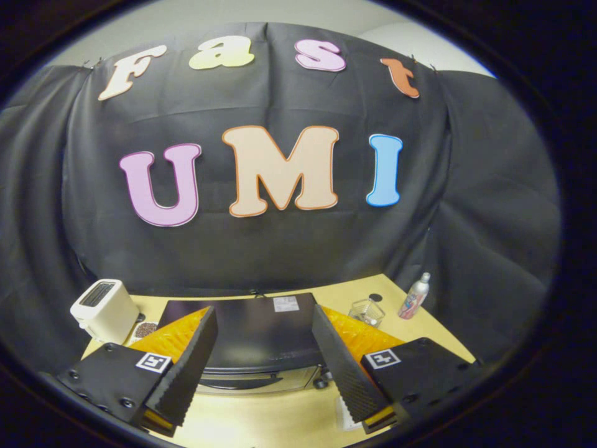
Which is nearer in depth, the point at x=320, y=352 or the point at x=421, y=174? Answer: point at x=320, y=352
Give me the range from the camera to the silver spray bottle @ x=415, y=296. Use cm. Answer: 50.8
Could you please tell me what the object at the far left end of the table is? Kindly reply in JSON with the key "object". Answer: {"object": "white toaster"}
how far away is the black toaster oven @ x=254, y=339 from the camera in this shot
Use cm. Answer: 28.7
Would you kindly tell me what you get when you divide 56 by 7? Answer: Dividing 56 by 7 gives 8.
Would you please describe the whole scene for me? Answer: A wide-angle camera looks past two gripper fingers towards a tan table with several items on it, including a dark boxy appliance in the middle. Behind the table hangs a black curtain decorated with large colourful letters.
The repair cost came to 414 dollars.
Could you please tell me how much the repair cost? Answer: 414 dollars
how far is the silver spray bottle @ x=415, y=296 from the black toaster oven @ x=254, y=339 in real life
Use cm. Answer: 48.6
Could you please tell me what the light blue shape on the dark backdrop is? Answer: A letter I
